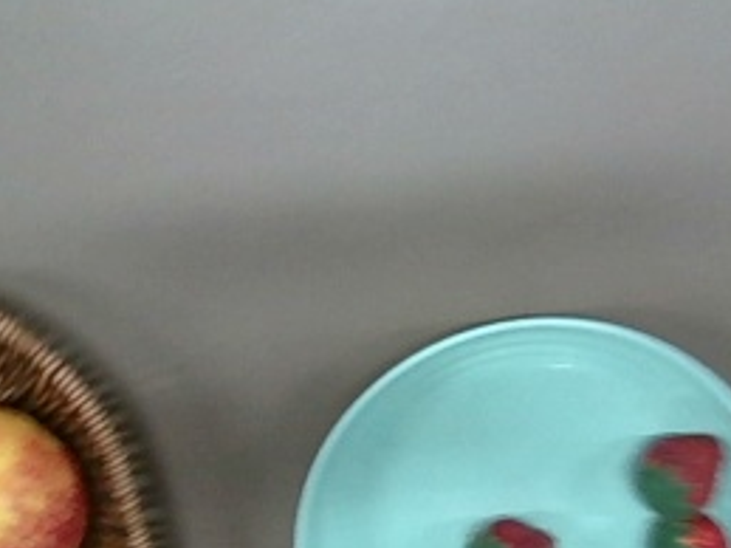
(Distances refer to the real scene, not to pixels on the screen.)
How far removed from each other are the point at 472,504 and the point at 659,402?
88mm

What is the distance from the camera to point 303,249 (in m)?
0.441

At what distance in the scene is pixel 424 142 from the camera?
0.428 m

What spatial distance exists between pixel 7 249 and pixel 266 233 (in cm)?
10.6

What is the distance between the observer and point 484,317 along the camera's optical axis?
0.443 m

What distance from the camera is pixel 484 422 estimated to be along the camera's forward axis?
44.9cm

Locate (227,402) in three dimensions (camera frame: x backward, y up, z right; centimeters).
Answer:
(-45.7, -5.3, -5.7)

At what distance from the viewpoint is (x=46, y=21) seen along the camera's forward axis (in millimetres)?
428

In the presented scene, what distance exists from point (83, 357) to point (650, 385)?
0.763ft

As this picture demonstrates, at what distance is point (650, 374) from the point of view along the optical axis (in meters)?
0.436

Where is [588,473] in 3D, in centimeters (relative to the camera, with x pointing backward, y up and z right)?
(-45.1, -8.2, 9.3)

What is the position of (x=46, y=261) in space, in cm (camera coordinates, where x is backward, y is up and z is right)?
(-44.9, 0.5, -12.9)

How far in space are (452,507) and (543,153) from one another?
15.1 cm

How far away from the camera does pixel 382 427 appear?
0.446 m

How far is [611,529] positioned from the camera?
17.92 inches

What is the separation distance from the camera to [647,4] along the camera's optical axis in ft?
1.345

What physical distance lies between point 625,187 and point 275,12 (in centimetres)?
15.2

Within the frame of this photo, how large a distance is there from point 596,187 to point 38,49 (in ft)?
0.739
